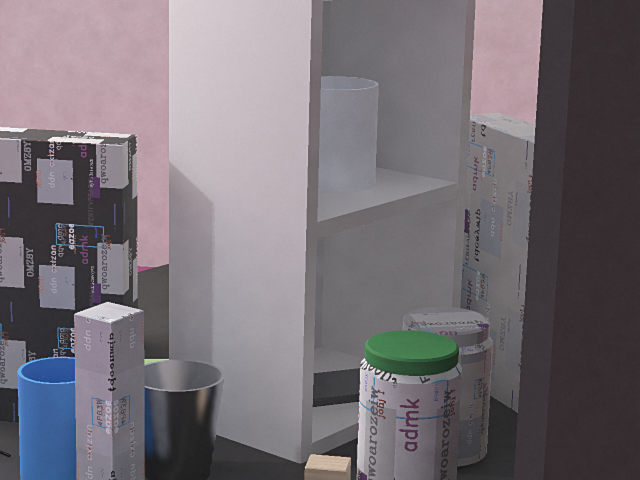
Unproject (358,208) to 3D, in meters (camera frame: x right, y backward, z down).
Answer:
(0.036, -1.472, -0.029)

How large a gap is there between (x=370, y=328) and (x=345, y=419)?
7.11 inches

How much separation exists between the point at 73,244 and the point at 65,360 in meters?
0.126

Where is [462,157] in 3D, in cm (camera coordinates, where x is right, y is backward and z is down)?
(14.2, -158.4, -8.2)

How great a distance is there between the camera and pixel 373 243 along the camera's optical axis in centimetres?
166.9

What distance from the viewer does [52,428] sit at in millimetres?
1364

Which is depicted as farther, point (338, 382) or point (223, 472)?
point (338, 382)

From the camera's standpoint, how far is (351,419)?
153.4 cm

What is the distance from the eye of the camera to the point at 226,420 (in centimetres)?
151.7

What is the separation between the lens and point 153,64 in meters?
4.838

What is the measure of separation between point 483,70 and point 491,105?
0.353 ft

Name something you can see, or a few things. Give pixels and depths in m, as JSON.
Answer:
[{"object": "cup", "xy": [181, 418], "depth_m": 1.383}]

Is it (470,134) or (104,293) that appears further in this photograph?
(470,134)

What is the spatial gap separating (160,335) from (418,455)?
0.558m

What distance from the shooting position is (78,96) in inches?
192.72

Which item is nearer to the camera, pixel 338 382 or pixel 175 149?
pixel 175 149

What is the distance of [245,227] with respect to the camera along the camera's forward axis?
145.4cm

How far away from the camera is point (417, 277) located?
1641mm
